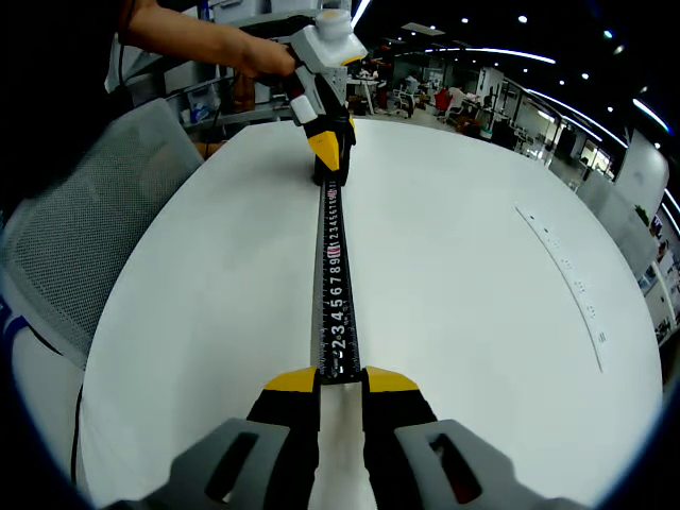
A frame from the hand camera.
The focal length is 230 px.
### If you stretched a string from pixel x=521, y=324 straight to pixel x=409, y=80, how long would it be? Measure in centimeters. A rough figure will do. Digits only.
522

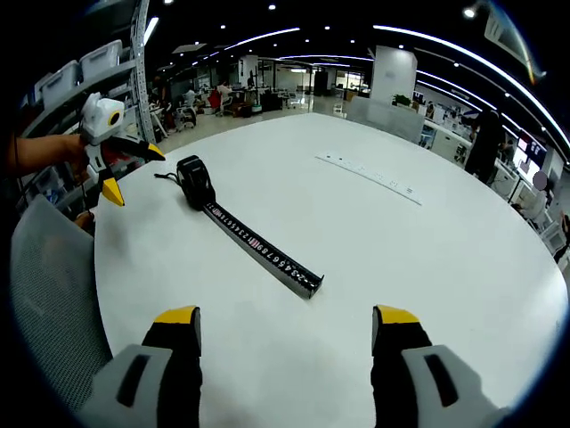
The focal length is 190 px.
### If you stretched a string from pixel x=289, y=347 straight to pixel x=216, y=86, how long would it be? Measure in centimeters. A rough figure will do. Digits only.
571

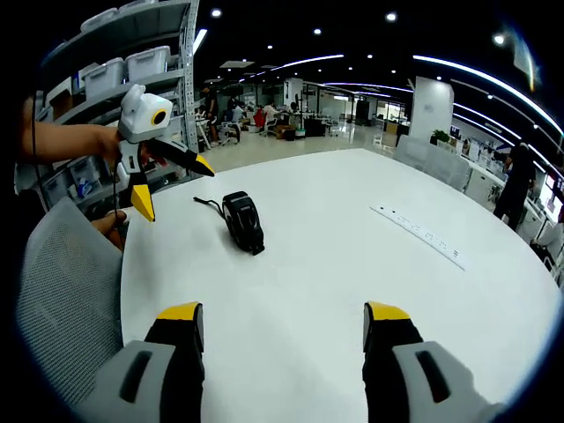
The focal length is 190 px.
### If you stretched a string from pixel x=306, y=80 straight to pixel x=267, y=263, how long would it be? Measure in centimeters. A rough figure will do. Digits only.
682

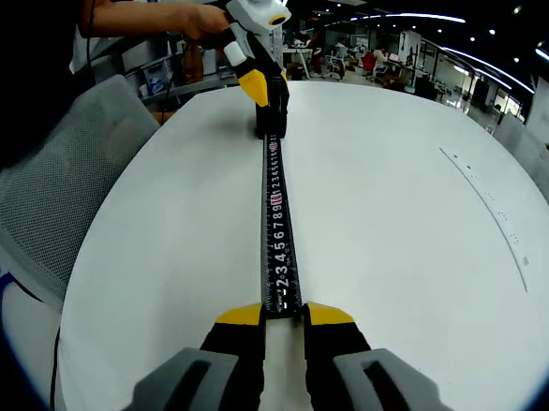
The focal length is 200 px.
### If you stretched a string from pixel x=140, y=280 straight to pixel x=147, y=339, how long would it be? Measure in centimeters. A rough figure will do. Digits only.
5

